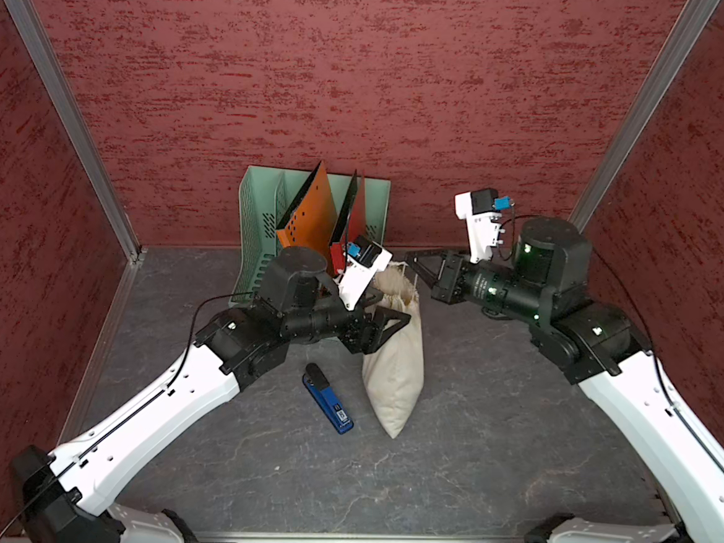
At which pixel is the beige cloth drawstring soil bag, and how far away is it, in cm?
(393, 369), 80.6 cm
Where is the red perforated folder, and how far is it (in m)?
(351, 226), 0.837 m
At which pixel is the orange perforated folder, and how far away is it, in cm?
(314, 217), 95.6 cm
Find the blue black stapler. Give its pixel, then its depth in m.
(325, 397), 0.913 m
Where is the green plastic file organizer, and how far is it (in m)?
(266, 194), 1.052 m
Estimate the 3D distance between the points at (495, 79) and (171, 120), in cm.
68.4
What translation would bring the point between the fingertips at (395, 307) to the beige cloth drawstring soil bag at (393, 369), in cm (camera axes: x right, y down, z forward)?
1.9, 11.7, 14.0
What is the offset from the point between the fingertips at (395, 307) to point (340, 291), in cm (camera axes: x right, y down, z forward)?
-8.3, -2.4, -5.2
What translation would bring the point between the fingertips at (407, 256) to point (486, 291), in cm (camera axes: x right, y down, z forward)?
7.9, 5.1, -9.6
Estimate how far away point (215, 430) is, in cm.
91.2
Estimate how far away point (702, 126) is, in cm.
80.8
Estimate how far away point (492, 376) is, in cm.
99.3
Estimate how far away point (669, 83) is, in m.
0.881
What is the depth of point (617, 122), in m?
0.978
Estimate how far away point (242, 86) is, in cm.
91.4
